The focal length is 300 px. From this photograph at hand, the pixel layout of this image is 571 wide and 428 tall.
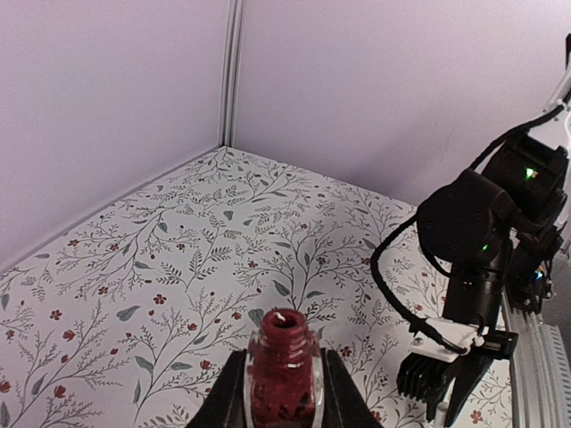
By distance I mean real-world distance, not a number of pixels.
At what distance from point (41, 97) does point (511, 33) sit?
873mm

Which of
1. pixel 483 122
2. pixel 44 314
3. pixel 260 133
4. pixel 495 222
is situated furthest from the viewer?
pixel 260 133

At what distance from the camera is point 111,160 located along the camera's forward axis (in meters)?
0.505

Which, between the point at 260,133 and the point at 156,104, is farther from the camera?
the point at 260,133

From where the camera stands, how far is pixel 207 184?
61.9 cm

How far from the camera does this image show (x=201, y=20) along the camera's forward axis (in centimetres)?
58.6

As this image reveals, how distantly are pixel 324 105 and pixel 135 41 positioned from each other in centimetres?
45.0

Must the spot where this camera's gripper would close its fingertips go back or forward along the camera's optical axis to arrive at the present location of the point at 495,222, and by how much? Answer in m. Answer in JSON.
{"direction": "forward", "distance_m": 0.090}

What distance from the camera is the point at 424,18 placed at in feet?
1.685

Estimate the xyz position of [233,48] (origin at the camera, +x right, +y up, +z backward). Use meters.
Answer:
(-0.130, 0.424, -0.717)

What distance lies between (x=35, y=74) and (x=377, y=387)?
603 millimetres

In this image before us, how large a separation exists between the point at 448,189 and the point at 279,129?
2.045 ft

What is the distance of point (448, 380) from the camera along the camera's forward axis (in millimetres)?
166

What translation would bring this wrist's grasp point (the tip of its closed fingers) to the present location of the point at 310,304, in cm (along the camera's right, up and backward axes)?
(3.5, -7.1, -29.0)

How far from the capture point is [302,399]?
66 millimetres

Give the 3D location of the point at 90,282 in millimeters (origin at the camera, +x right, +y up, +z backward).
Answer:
(-262, -98, -350)

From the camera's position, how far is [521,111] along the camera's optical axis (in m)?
0.502

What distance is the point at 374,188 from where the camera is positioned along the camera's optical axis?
0.736 metres

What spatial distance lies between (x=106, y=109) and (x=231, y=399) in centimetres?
54.3

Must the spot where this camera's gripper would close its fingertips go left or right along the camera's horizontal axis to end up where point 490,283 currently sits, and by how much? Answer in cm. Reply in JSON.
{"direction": "right", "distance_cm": 18.1}

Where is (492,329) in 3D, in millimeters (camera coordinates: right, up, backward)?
(186, -106, -211)

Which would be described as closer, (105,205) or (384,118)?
(105,205)

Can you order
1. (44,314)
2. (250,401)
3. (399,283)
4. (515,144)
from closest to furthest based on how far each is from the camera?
(250,401) → (515,144) → (44,314) → (399,283)

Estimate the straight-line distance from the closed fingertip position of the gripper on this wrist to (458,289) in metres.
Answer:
0.214

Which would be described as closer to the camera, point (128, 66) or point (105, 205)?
point (128, 66)

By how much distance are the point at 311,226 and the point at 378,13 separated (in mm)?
489

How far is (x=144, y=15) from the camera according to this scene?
44.5 centimetres
